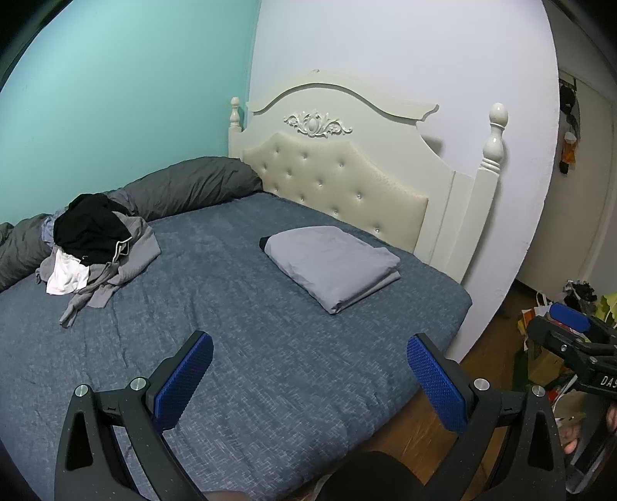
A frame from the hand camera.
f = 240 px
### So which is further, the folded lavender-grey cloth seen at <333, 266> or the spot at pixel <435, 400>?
Probably the folded lavender-grey cloth seen at <333, 266>.

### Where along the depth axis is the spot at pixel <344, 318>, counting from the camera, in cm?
Roughly 53.2 cm from the viewpoint.

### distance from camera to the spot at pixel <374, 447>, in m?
Roughly 0.649 m.

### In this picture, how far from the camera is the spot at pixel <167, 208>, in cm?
Depth: 92.6 cm.

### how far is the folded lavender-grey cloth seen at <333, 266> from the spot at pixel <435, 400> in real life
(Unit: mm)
Around 548 mm.

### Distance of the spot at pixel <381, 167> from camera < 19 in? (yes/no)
No.

